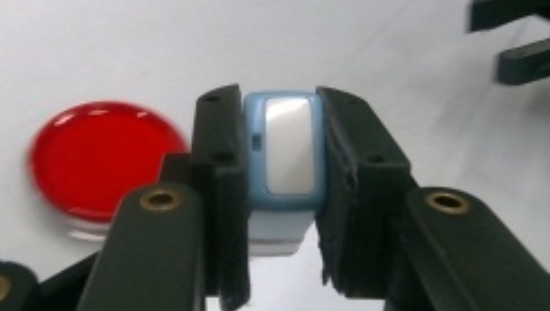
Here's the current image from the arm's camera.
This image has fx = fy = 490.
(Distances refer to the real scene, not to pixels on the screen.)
Tell me the distance between pixel (68, 16) and pixel (240, 273). Approximately 11.2 in.
Tell me the distance between the smooth light-blue plastic block at pixel (282, 161) and the glossy red dish at pixel (104, 161). Approximately 6.0 in.
Tell me the distance between pixel (113, 1) and pixel (3, 158). Approximately 6.1 in.
Tell me the distance between pixel (366, 255) and pixel (43, 147). Approximately 7.3 in.
